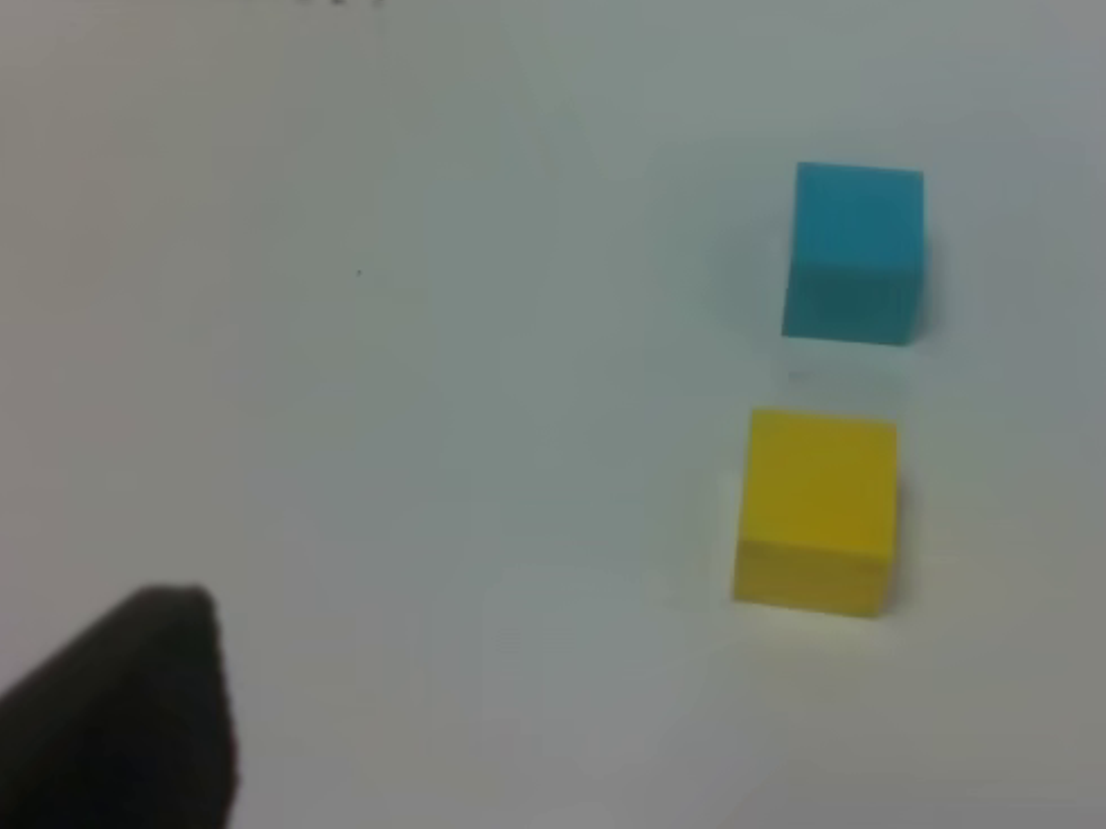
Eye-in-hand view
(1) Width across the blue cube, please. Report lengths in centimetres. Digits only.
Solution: 3.9
